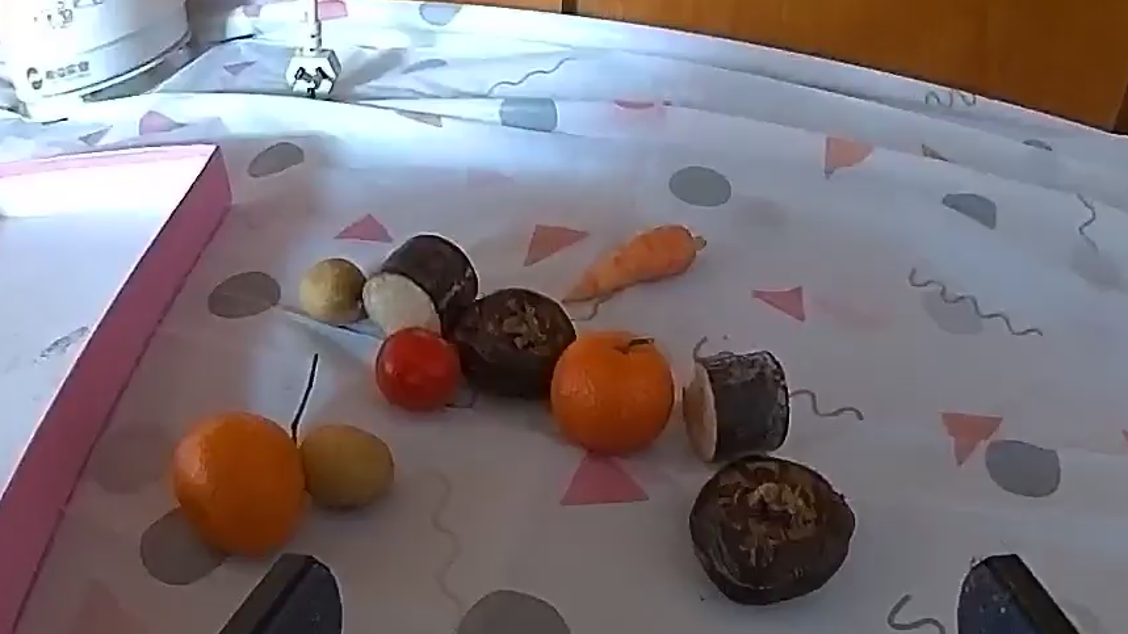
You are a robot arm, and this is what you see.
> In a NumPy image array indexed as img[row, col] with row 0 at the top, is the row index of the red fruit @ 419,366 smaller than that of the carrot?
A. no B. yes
A
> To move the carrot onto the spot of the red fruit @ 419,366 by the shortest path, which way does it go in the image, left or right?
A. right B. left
B
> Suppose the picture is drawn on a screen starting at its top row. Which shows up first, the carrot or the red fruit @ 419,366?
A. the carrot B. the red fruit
A
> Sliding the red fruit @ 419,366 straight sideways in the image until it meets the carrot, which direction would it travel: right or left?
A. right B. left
A
